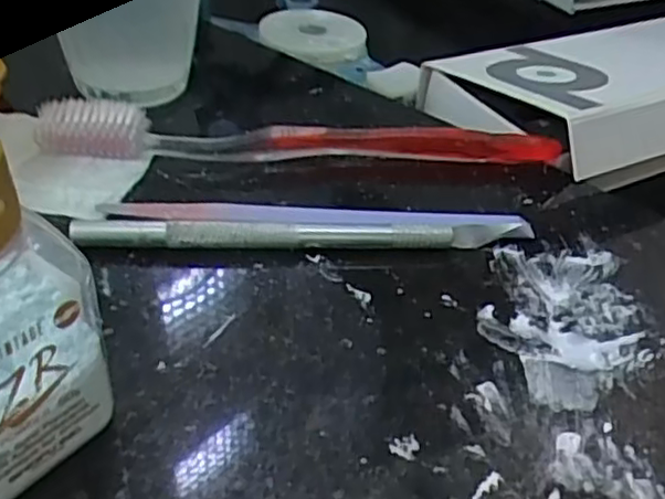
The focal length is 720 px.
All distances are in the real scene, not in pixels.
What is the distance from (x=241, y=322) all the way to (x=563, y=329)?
0.091 metres

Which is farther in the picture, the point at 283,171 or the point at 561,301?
the point at 283,171

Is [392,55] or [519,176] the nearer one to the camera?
[519,176]

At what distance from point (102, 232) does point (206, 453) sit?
83 mm

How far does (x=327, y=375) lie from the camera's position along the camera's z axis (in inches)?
7.29

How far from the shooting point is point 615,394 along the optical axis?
0.188 m

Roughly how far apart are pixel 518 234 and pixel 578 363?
0.178 ft

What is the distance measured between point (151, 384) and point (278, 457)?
0.123ft

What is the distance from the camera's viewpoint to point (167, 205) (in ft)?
0.752

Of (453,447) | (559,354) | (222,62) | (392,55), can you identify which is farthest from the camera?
(392,55)

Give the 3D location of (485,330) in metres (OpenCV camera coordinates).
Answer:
(0.043, 0.023, 0.202)

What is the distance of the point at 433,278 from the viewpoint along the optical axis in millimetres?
218

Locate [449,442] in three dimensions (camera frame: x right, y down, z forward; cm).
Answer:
(2.8, 4.6, 17.2)

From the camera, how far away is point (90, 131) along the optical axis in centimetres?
24.7

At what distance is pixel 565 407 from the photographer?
0.602 ft

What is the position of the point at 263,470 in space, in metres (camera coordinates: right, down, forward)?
(-0.016, 0.050, 0.162)

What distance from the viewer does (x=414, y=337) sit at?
19.8 centimetres

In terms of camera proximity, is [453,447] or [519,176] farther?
[519,176]

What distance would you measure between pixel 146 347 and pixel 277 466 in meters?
0.050

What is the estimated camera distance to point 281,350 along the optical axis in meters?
0.191

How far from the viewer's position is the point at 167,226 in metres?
0.216

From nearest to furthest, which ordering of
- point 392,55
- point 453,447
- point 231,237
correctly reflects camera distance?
point 453,447 < point 231,237 < point 392,55

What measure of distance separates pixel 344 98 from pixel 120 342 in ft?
0.528
